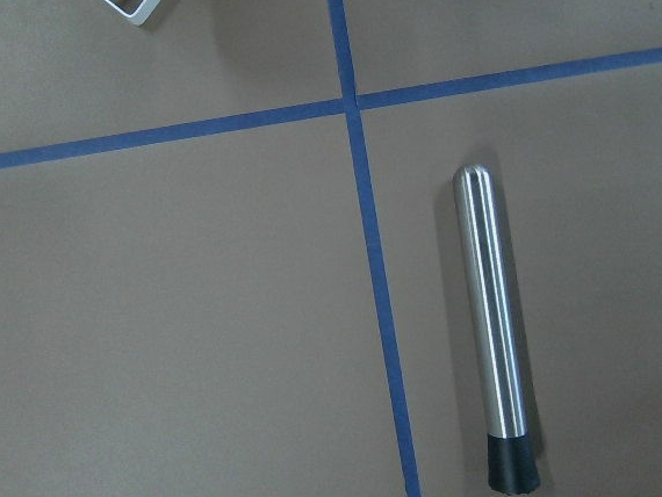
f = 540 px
**The point at (545, 138) is how far from the camera?**
0.354 m

**The point at (289, 256) is how far from the camera?**
0.356 m

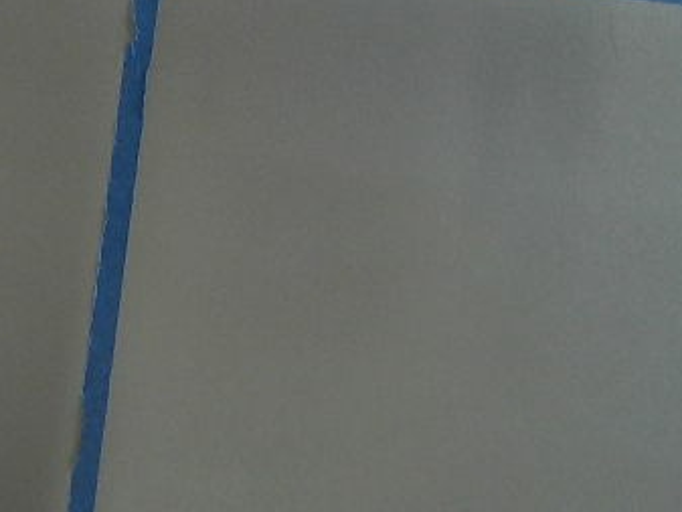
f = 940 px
**The point at (598, 310) is how far from the camera?**
0.364 m

**The point at (541, 272) is how far from the camera?**
0.361 m

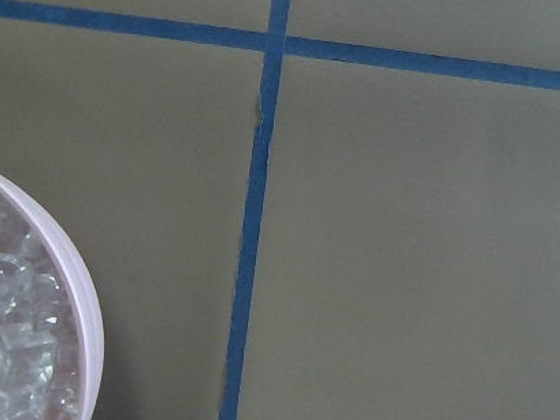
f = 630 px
**The point at (300, 43) is how far from the camera?**
0.353 m

**The point at (497, 411) is how far from the camera?**
0.344 m

